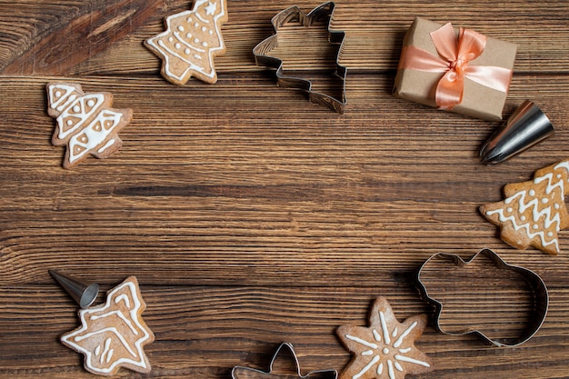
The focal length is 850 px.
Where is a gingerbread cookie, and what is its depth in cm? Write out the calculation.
Location: (114, 333)
Edges: (94, 373), (135, 278)
Apparent size = √((135 − 94)² + (373 − 278)²) = 103 px
Physical size ≈ 6.5 cm
Distance from the camera = focal length × physical size / apparent size = 850 × 6.5 / 103 = 53.6 cm
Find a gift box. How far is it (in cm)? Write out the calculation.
Location: (454, 69)
Edges: (401, 54), (509, 84)
Apparent size = √((509 − 401)² + (84 − 54)²) = 112 px
Physical size ≈ 7.2 cm
Distance from the camera = focal length × physical size / apparent size = 850 × 7.2 / 112 = 54.6 cm
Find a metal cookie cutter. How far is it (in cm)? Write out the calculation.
Location: (502, 265)
Edges: (418, 274), (546, 314)
Apparent size = √((546 − 418)² + (314 − 274)²) = 134 px
Physical size ≈ 8.5 cm
Distance from the camera = focal length × physical size / apparent size = 850 × 8.5 / 134 = 53.9 cm
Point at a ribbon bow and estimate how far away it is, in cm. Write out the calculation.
Location: (455, 64)
Edges: (403, 49), (510, 80)
Apparent size = √((510 − 403)² + (80 − 49)²) = 111 px
Physical size ≈ 7.1 cm
Distance from the camera = focal length × physical size / apparent size = 850 × 7.1 / 111 = 54.4 cm
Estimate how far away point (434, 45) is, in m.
0.543
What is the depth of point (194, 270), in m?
0.546
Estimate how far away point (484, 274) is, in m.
0.547
